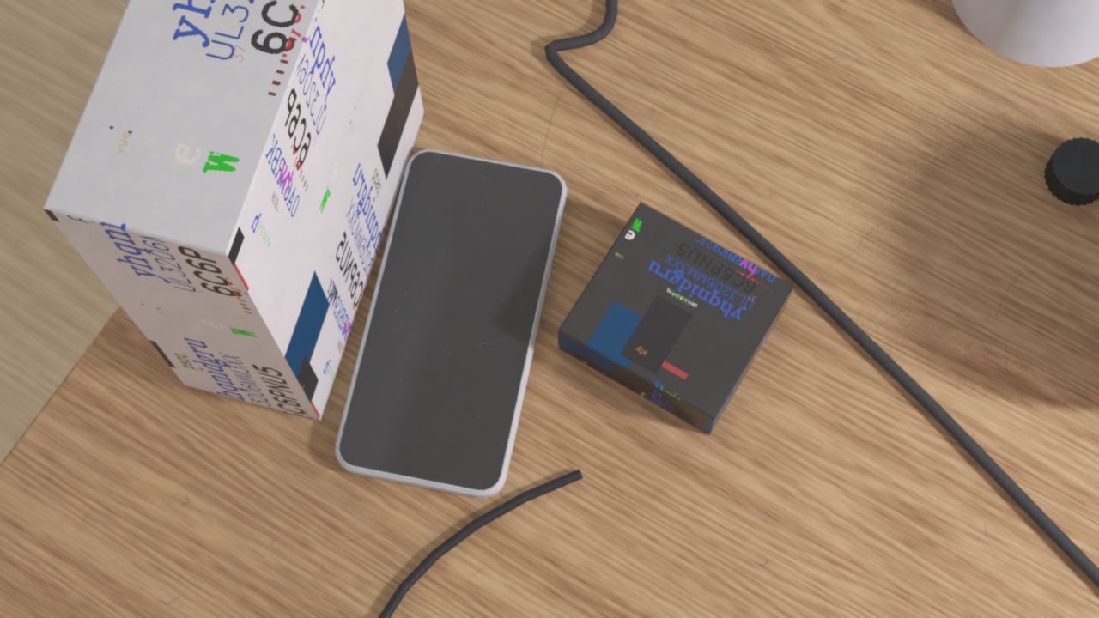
[request] Does a 3.4 cm opening suffice to grasp the box at column 674, row 318 across its width? True or false?
[reply] False
[request] Does a 3 cm opening suffice to grasp the phone across its width? True or false?
[reply] False
[request] how long the phone is?
[reply] 15.4 cm
